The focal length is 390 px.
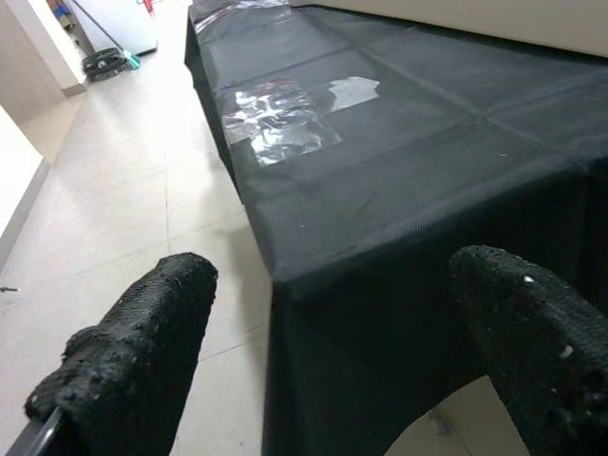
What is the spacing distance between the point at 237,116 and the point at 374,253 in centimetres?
21.3

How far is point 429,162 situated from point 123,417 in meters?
0.21

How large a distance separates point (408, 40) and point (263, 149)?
21.3cm

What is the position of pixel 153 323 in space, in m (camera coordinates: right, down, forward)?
(-0.026, 0.017, 0.068)

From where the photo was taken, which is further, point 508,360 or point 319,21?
point 319,21

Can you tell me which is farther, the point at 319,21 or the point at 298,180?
the point at 319,21

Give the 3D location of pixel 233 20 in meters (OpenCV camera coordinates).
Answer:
(-0.109, -0.338, 0.633)

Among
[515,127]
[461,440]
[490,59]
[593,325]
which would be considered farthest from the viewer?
[461,440]

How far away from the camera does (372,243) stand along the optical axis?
0.19 metres

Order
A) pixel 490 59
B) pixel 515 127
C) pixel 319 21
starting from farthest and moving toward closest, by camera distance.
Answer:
1. pixel 319 21
2. pixel 490 59
3. pixel 515 127

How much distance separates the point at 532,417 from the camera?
6.8 centimetres

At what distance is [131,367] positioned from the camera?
61 mm

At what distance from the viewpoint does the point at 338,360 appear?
19.5cm

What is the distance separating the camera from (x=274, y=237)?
210 mm

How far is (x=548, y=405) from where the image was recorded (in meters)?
0.06

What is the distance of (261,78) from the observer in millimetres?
401

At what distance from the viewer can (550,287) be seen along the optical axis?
71mm

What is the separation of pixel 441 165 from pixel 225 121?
198 mm

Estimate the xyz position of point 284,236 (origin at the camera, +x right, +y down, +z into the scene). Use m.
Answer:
(-0.009, 0.004, 0.208)

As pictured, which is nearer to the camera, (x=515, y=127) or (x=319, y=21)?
(x=515, y=127)

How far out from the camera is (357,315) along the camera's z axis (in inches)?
7.38

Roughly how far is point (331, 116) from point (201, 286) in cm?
23.6

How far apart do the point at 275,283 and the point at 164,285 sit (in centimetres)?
11.2
